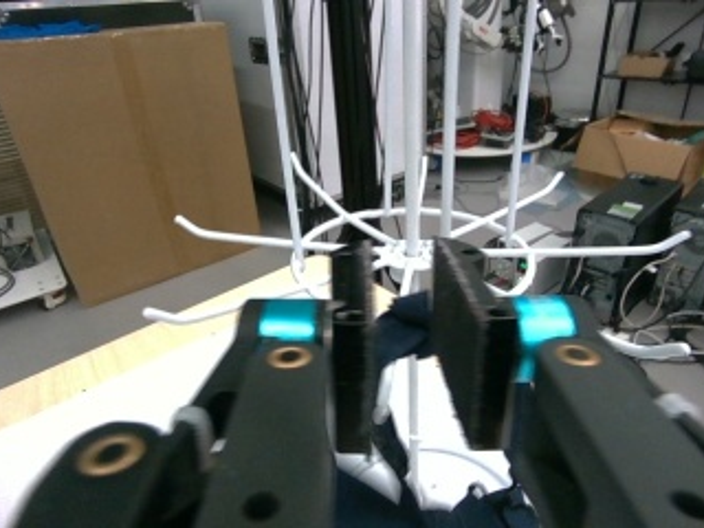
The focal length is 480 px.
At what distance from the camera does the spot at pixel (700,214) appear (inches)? 54.3 inches
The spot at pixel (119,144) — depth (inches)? 64.9 inches
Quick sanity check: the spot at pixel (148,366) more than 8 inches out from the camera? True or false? true
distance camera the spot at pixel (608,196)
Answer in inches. 57.7 inches
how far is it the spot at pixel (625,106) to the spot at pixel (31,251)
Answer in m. 3.272 meters
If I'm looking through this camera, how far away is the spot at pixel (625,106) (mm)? 2923 millimeters
